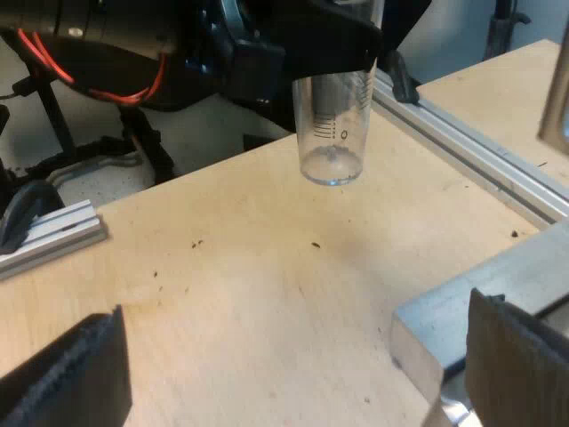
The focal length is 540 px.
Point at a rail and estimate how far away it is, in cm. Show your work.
Pixel: (471, 151)
Edge pixels: (455, 168), (478, 133)
Size in the image = √((478 - 455)² + (168 - 133)²) = 42 px
True size ≈ 4.0 cm
Distance from the camera = focal length · true size / size in the image = 540 · 4.0 / 42 = 51.4 cm
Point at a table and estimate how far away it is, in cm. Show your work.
Pixel: (249, 267)
Edge pixels: (36, 269), (463, 269)
Size in the image = 463 - 36 = 427 px
True size ≈ 36.3 cm
Distance from the camera = focal length · true size / size in the image = 540 · 36.3 / 427 = 45.9 cm
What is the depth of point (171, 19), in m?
0.22
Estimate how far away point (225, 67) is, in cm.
20.0
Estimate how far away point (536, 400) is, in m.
0.09
